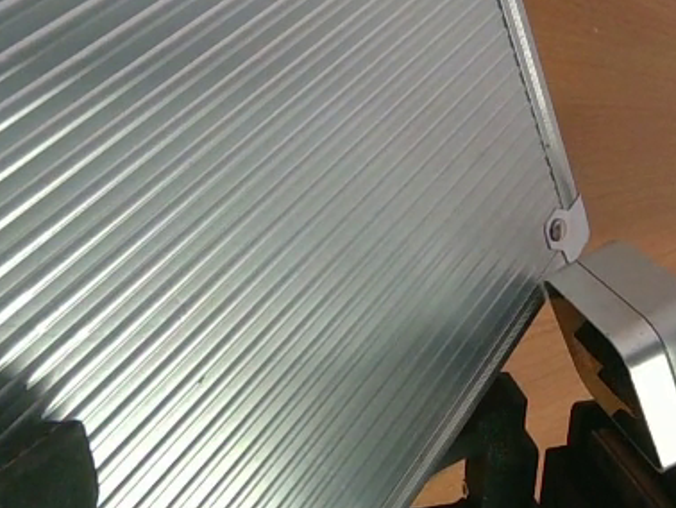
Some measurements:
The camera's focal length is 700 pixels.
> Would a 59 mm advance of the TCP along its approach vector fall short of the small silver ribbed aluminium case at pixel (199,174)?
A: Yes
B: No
B
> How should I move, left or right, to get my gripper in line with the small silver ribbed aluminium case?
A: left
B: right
A
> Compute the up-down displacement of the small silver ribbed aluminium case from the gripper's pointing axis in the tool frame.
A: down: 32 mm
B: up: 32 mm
B
